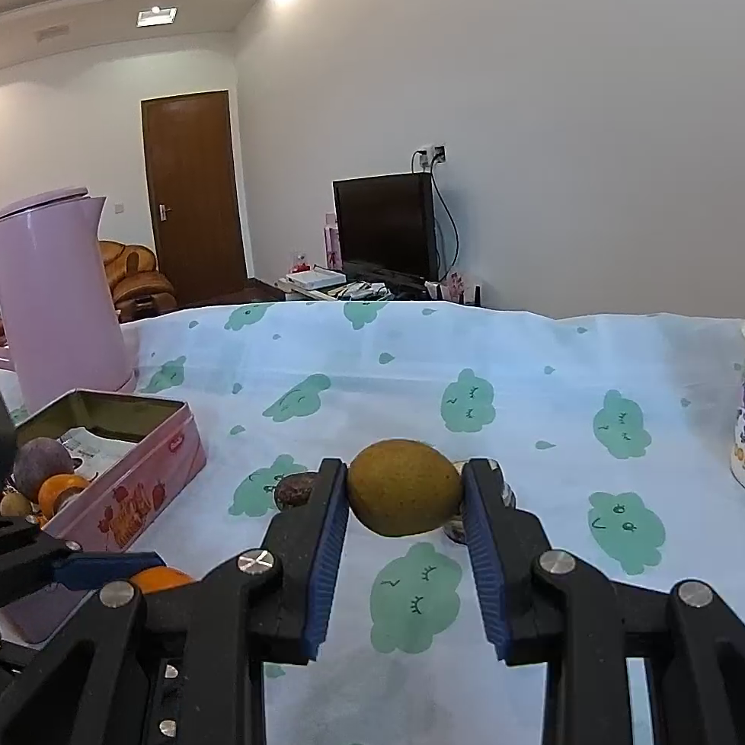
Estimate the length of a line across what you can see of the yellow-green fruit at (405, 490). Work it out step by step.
Physical size ≈ 2.4 cm
Endpoints: (405, 439), (405, 535)
Size in pixels = 535 - 439 = 96 px
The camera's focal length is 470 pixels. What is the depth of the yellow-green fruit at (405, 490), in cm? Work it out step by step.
Distance = focal length * physical size / size in pixels = 470 * 2.4 / 96 = 11.8 cm
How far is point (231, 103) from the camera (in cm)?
388.1
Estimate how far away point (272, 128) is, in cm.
321.7
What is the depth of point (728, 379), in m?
0.308
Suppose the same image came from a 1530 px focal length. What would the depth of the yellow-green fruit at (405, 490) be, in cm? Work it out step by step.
Distance = focal length * physical size / size in pixels = 1530 * 2.4 / 96 = 38.2 cm
